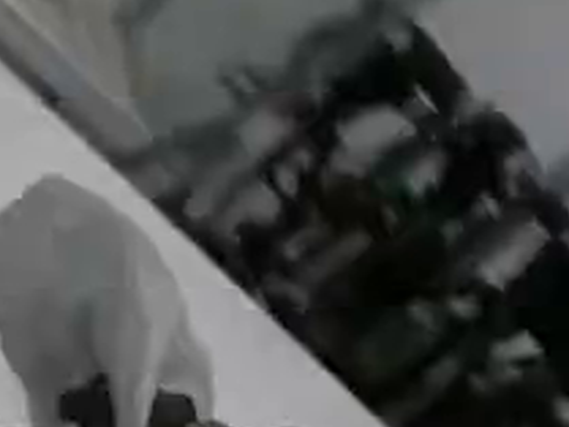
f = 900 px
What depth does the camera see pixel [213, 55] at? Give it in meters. Somewhere near 1.10 m.
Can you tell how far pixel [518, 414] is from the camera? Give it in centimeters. Roughly 176 cm.
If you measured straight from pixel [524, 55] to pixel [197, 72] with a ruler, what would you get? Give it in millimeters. approx 1027 mm
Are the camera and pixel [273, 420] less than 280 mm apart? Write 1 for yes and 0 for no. 0
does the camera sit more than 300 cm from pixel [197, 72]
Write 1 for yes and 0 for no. 0
